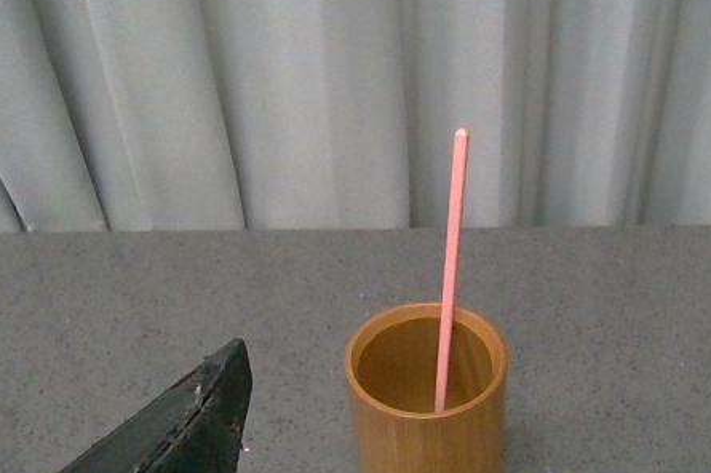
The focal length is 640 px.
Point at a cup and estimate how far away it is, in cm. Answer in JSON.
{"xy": [432, 469], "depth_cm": 29.9}
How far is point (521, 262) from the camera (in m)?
0.606
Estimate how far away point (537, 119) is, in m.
0.655
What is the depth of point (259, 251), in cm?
61.9
